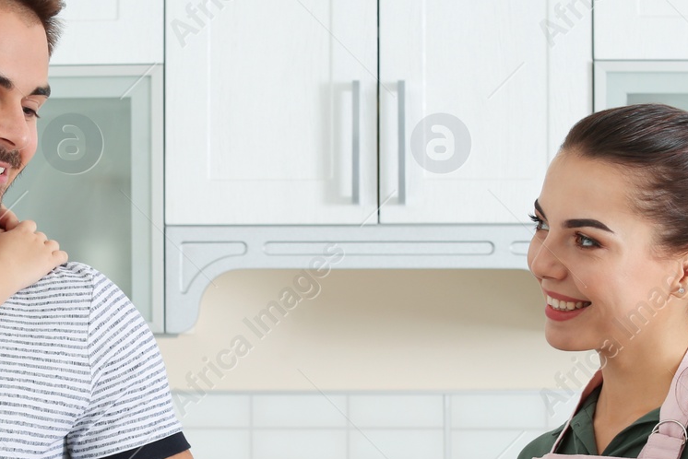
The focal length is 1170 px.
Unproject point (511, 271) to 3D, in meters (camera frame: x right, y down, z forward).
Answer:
(0.34, 0.09, 2.43)

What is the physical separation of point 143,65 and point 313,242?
1.40 ft

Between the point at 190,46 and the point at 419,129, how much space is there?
419 mm

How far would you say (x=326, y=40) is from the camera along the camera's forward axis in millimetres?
2046

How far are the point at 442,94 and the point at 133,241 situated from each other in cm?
59

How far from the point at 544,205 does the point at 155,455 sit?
477 millimetres

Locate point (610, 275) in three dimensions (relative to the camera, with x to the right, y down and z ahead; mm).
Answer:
(260, 46, 1173)

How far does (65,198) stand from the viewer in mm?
2055

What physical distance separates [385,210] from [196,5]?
48cm

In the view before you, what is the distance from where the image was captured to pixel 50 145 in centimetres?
206

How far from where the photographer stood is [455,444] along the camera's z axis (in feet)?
7.65

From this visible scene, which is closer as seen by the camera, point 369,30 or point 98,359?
point 98,359

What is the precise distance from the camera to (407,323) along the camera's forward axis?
94.3 inches

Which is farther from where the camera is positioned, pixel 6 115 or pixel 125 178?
pixel 125 178

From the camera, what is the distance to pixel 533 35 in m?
2.07

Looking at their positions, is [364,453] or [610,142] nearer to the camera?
[610,142]

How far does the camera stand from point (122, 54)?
204 centimetres

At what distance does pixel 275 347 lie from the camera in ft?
7.77

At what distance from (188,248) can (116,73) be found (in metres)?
0.33

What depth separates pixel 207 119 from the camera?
2033mm

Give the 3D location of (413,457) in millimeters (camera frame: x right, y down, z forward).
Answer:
(139, 455, 2326)

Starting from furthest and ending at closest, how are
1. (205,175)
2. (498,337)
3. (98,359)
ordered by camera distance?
(498,337), (205,175), (98,359)

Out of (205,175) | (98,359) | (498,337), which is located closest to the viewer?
(98,359)
